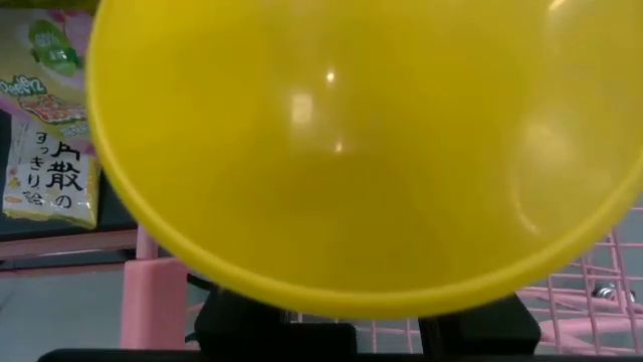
Of the spot at pixel (145, 264) and the spot at pixel (58, 28), which lies nearer to the camera? -> The spot at pixel (145, 264).
What's the camera's distance to the spot at pixel (149, 312)? -> Roughly 135 millimetres.
Judging from the image, how far is the spot at pixel (149, 312) from the spot at pixel (140, 328)? -> Roughly 6 millimetres.
Please tell me the depth of the spot at pixel (33, 28) as seen from the camera. -> Roughly 212 millimetres.
Can you tell how far the spot at pixel (140, 328) is from the camera? -> Roughly 132 millimetres.
what's the real distance the spot at pixel (151, 315) to the spot at pixel (58, 28) -> Roughly 191 millimetres.
Find out if the spot at pixel (151, 315) is farther than 60 millimetres from the camera -> Yes.
